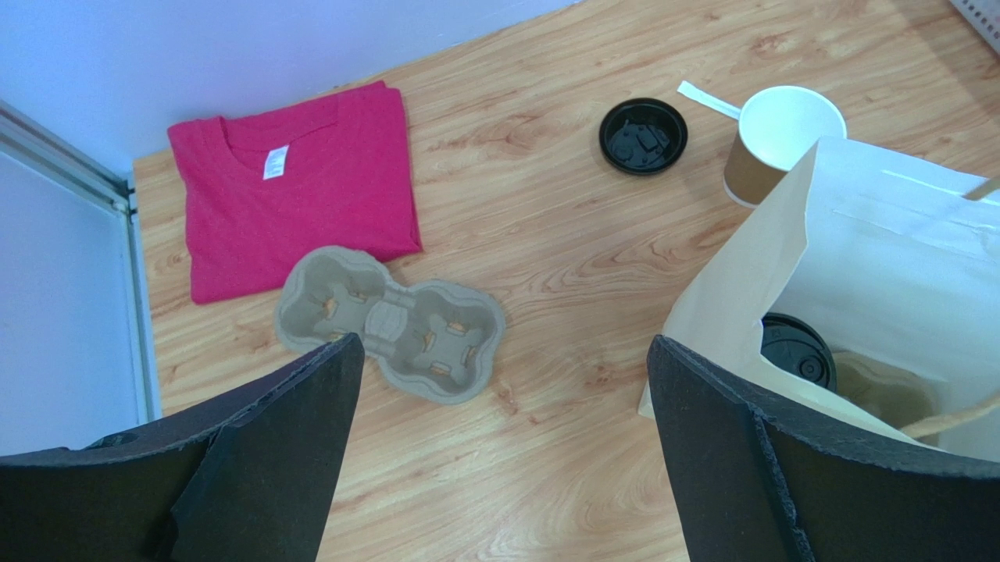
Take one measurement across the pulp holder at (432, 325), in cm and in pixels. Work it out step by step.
True size: about 21.1 cm
Edge pixels: (283, 287), (492, 358)
Size in pixels = sqrt((492 - 283)^2 + (358 - 287)^2) = 221 px
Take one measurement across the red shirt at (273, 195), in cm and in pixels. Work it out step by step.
True size: about 24.8 cm
Edge pixels: (186, 214), (409, 168)
Size in pixels = sqrt((409 - 186)^2 + (214 - 168)^2) = 228 px
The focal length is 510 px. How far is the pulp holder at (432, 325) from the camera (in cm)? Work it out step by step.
Distance from the camera = focal length * true size / size in pixels = 510 * 21.1 / 221 = 48.7 cm
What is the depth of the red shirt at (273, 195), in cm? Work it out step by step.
Distance from the camera = focal length * true size / size in pixels = 510 * 24.8 / 228 = 55.5 cm
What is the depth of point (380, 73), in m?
0.611
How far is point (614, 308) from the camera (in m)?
0.492
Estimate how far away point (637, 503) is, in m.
0.434
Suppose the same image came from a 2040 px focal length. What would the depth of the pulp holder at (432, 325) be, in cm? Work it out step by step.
Distance from the camera = focal length * true size / size in pixels = 2040 * 21.1 / 221 = 194.8 cm
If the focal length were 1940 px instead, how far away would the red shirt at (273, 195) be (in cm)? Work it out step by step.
Distance from the camera = focal length * true size / size in pixels = 1940 * 24.8 / 228 = 211.0 cm
